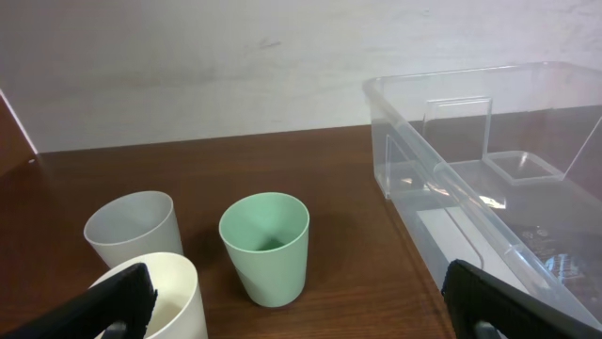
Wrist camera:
* **distance camera to the container at <487, 132>:** 17 inches
* **side offset the container at <487, 132>:** right by 11 inches
* **range to the green cup at <264, 222> from gripper tips:** 8 inches
